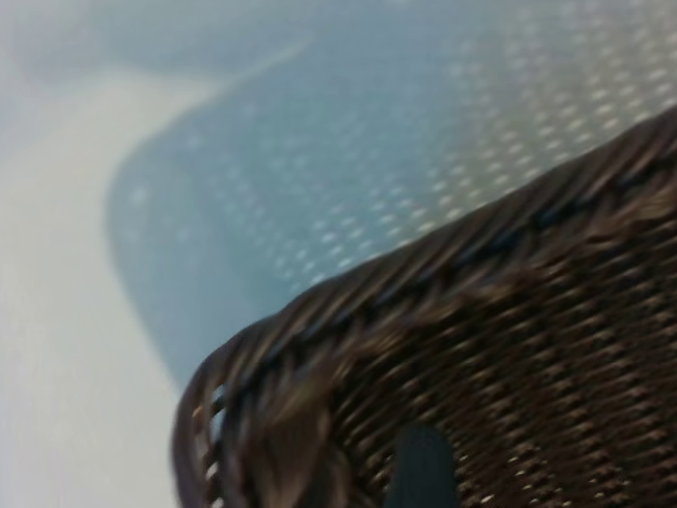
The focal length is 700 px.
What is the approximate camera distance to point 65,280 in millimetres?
219

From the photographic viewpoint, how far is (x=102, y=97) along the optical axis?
21.1cm

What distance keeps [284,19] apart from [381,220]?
0.07 m

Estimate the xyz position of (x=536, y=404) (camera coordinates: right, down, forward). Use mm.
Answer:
(61, 46, 219)

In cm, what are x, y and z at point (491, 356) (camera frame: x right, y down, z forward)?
(4.7, 3.1, 21.6)

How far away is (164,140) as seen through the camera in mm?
214

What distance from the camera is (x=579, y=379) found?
0.22m

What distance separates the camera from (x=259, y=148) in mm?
215

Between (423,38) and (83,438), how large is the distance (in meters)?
0.16

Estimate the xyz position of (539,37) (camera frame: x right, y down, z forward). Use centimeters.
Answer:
(6.0, -6.5, 20.8)

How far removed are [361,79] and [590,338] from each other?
0.346ft

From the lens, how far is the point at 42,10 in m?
0.21

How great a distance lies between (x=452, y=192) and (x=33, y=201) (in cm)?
12.8

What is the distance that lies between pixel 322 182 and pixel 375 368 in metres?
0.06

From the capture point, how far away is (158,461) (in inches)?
9.08

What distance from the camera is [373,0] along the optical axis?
20.8 centimetres

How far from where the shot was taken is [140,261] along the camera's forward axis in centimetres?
22.0

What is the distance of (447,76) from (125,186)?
104mm
